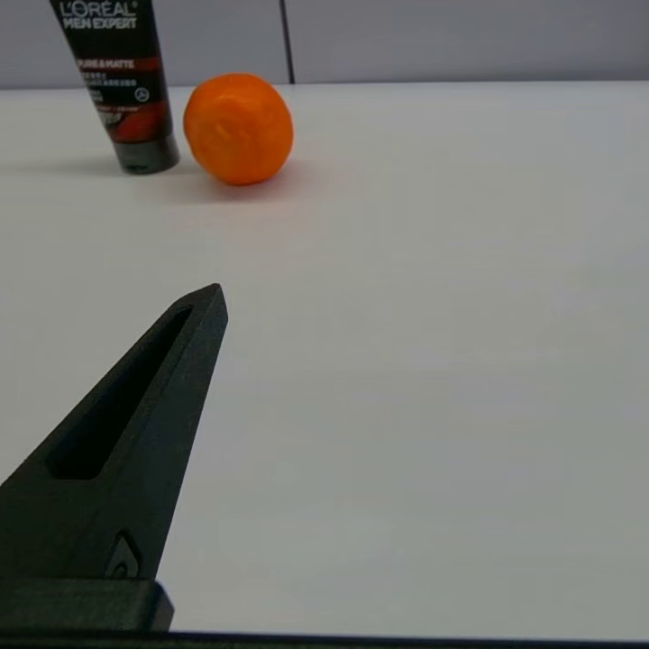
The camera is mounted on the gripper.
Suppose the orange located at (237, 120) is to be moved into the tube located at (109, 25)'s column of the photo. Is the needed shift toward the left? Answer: Yes
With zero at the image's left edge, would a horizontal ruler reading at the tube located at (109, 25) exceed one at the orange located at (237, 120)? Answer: No
